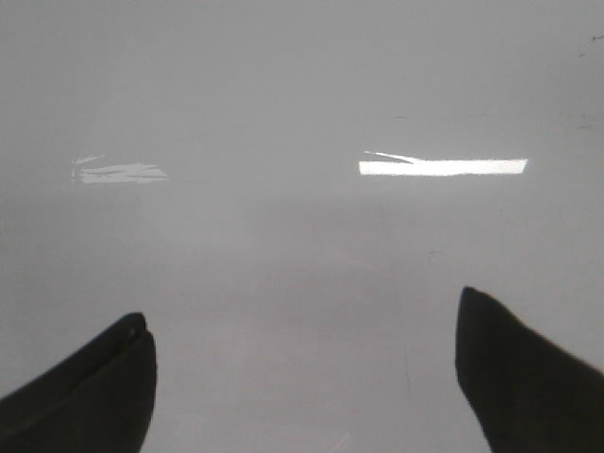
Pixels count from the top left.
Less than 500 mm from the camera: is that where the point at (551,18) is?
yep
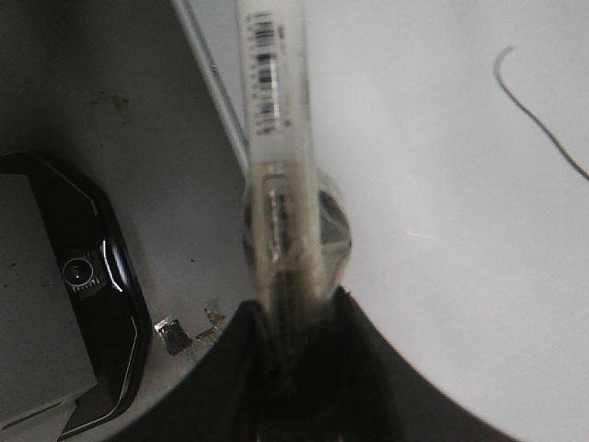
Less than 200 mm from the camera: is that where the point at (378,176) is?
nope
